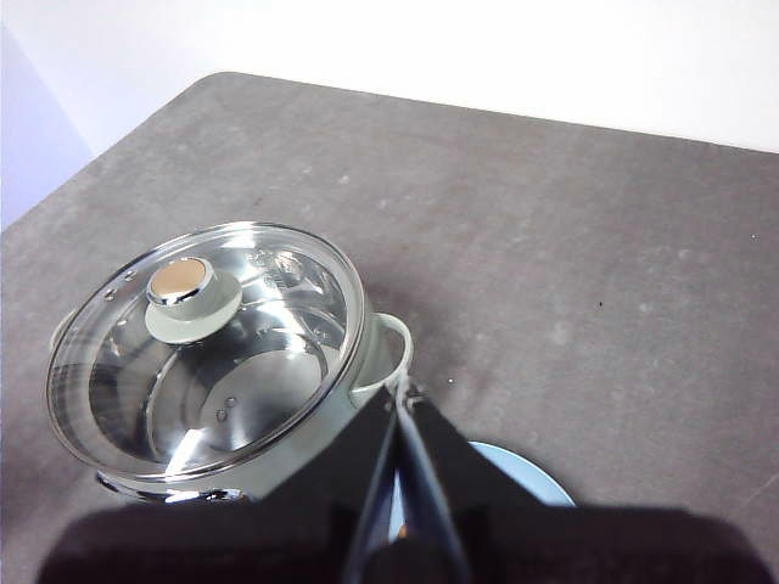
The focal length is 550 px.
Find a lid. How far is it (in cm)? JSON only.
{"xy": [220, 361], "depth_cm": 54.2}
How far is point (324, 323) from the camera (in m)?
0.517
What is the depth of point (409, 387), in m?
0.132
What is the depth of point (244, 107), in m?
0.921
